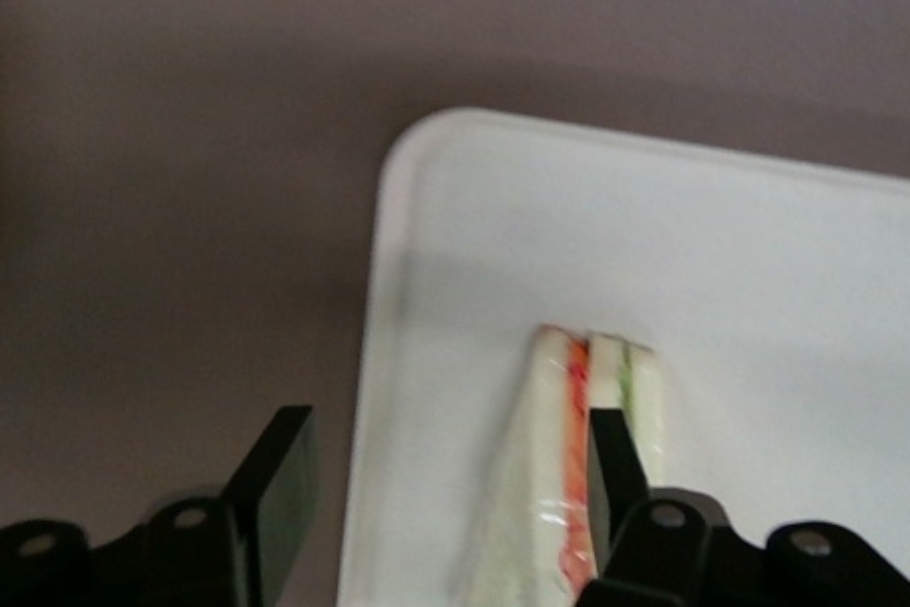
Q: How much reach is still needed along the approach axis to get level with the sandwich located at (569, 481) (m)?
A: 0.126 metres or so.
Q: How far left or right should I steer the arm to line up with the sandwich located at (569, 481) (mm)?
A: About 35 millimetres to the right.
